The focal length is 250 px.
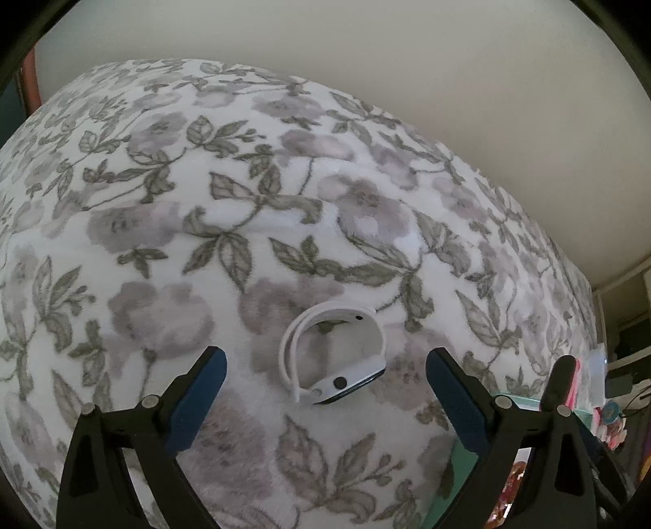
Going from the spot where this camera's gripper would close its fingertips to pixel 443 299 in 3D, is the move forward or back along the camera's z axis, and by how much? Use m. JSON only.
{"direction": "forward", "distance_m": 0.037}

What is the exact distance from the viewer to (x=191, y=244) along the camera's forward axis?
0.13 metres

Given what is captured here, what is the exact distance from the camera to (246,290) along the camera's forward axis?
13.4cm

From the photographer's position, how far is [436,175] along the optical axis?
0.23 meters

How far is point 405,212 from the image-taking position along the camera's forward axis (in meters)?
0.17

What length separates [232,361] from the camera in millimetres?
118

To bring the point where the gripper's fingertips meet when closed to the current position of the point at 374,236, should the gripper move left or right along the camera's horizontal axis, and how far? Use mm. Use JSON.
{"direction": "right", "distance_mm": 34}

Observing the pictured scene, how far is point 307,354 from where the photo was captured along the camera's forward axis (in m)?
0.13

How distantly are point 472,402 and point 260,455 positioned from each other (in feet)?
0.33

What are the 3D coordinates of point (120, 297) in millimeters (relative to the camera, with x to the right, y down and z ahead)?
(-118, 10, 109)

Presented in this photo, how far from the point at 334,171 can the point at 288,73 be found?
0.23 meters

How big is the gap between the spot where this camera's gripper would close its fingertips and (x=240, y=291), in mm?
54

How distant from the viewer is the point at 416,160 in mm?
229

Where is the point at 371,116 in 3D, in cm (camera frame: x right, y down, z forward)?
(5.5, -19.2, 24.5)

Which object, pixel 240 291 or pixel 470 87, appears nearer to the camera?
pixel 240 291

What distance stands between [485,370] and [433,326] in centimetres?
6.2

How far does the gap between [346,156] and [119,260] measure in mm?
194

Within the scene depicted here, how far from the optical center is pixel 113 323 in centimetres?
10.3

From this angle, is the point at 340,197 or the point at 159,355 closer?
the point at 159,355

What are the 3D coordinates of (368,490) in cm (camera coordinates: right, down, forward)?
(2.5, 12.2, 10.5)

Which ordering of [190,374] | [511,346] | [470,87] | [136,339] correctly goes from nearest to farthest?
1. [190,374]
2. [136,339]
3. [511,346]
4. [470,87]

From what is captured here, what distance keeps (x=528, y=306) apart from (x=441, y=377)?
180mm

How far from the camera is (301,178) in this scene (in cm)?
17.5

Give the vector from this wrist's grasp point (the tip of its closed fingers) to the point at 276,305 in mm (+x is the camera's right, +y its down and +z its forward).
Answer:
(-26, -21, 5)

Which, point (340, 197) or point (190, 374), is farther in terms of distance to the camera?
point (340, 197)

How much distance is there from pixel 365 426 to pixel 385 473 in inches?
1.43

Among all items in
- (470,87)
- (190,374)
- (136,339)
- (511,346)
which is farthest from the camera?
(470,87)
